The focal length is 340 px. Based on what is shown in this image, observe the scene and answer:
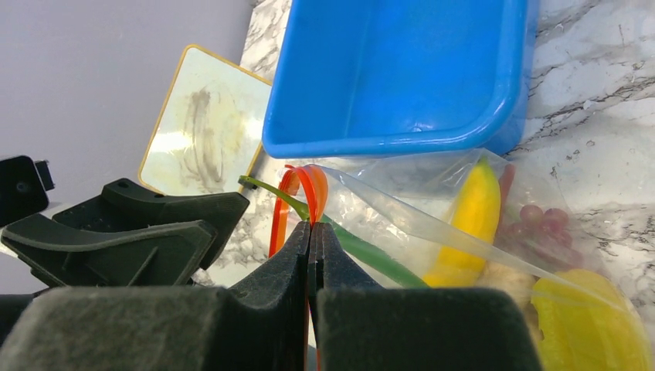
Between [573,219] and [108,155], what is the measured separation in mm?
799

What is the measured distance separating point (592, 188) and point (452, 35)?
0.240 meters

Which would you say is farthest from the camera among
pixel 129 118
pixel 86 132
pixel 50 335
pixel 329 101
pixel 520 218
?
pixel 129 118

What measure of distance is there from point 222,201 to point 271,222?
0.382m

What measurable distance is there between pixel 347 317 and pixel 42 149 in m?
0.813

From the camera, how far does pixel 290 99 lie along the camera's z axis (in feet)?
1.476

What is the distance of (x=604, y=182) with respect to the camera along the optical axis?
0.903 feet

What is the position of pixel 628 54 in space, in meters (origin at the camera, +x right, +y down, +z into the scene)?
(0.255, -0.114, 0.283)

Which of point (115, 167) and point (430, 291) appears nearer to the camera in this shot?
point (430, 291)

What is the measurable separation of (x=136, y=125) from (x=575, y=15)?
0.784 metres

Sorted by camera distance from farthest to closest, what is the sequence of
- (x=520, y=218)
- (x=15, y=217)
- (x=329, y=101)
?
(x=329, y=101) → (x=520, y=218) → (x=15, y=217)

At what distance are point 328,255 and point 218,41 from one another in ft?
2.954

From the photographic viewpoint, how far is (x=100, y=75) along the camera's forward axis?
2.256 feet

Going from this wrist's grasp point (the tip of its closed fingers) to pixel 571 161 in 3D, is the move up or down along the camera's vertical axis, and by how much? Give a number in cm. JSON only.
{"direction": "up", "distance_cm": 4.2}

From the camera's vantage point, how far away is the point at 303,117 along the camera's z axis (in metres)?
0.461

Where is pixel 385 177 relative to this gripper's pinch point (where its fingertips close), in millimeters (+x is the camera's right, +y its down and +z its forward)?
(79, -32, 287)

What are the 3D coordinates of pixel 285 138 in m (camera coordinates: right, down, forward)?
(-0.059, -0.065, 0.441)

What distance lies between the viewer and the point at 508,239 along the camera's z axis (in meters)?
0.294

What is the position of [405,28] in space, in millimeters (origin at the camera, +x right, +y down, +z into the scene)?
(106, -225, 469)

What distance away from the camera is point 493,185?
25.7cm

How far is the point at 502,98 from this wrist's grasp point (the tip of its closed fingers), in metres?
0.164

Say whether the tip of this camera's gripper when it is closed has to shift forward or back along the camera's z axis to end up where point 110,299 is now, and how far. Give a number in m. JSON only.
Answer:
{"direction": "back", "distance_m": 0.116}

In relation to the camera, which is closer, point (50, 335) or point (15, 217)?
point (50, 335)

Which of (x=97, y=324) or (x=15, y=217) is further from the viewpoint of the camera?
(x=15, y=217)

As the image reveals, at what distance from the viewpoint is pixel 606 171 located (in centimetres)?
27.6

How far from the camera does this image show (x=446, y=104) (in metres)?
0.395

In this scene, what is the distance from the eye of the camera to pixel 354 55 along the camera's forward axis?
518 mm
